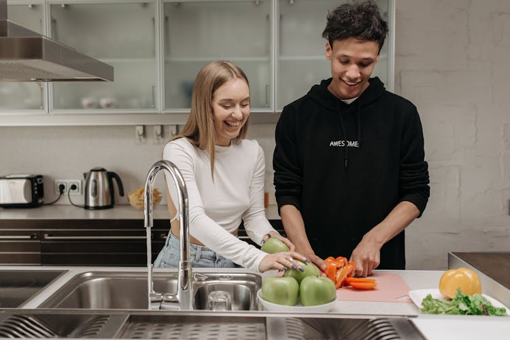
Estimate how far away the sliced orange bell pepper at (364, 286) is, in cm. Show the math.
Edge pixels: (350, 285), (376, 286)
Actual span ≈ 7.5 cm
Span in the image = √((376 - 350)² + (286 - 285)²) = 26 px
Focal length ≈ 490 px
Distance = focal length · actual span / span in the image = 490 · 7.5 / 26 = 141.3 cm
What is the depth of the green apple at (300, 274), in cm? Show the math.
Edge pixels: (284, 276), (314, 264)
Actual span ≈ 8.3 cm
Span in the image = √((314 - 284)² + (276 - 264)²) = 32 px
Distance = focal length · actual span / span in the image = 490 · 8.3 / 32 = 127.1 cm
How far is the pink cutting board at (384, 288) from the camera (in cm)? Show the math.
Edge pixels: (337, 290), (409, 290)
Actual span ≈ 20.7 cm
Span in the image = 409 - 337 = 72 px
Distance = focal length · actual span / span in the image = 490 · 20.7 / 72 = 140.9 cm
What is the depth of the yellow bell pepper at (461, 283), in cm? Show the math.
Edge pixels: (438, 284), (481, 284)
Actual span ≈ 11.2 cm
Span in the image = 481 - 438 = 43 px
Distance = focal length · actual span / span in the image = 490 · 11.2 / 43 = 127.6 cm
